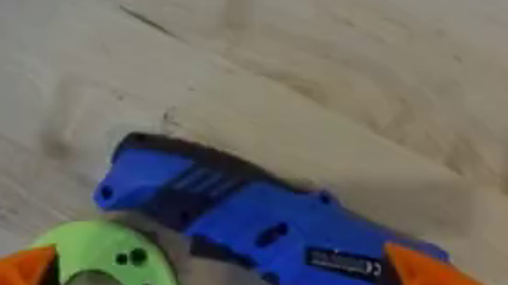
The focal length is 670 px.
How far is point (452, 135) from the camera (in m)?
0.37
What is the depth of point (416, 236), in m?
0.37
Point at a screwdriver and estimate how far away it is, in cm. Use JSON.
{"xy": [256, 229], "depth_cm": 32.5}
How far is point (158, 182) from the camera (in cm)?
32.6
